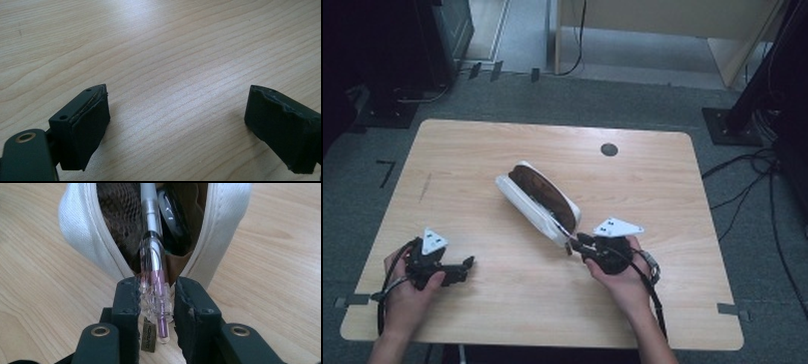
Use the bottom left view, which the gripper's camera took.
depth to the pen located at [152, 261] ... 4.1 inches
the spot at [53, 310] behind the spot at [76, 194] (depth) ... 2.9 inches
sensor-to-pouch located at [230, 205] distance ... 4.0 inches
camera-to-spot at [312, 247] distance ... 8.0 inches
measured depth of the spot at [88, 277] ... 7.7 inches
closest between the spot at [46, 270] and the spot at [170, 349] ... the spot at [170, 349]
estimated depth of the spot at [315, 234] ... 8.4 inches
